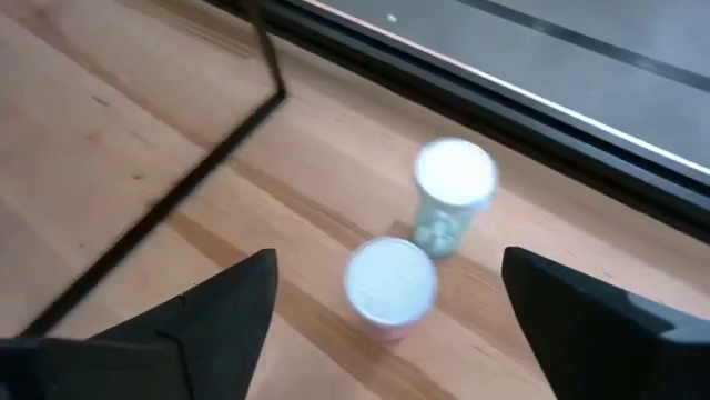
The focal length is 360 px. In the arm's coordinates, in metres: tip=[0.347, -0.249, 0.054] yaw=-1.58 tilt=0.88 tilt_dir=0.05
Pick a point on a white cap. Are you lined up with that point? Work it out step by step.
White cap: at (391, 273)
Spot straight below the gripper: (396, 260)
Offset right in the picture ≈ -0.002 m
Offset up in the picture ≈ -0.004 m
Picture right, in the arm's axes = (cos(yaw), sin(yaw)) = (cos(-1.58), sin(-1.58)) = (-0.009, -1.000)
Picture up, in the arm's axes = (-sin(yaw), cos(yaw)) = (1.000, -0.009)
Move = offset right × picture right + offset up × picture up = -0.002 × (-0.009, -1.000) + (-0.004) × (1.000, -0.009) = (-0.004, 0.002) m
Goal = tip + move = (0.347, -0.249) + (-0.004, 0.002) = (0.343, -0.247) m
Distance to move = √((-0.004)² + 0.002²) = 0.004 m
Lined up (within 0.02 m)? 0.004 < 0.02, so yes
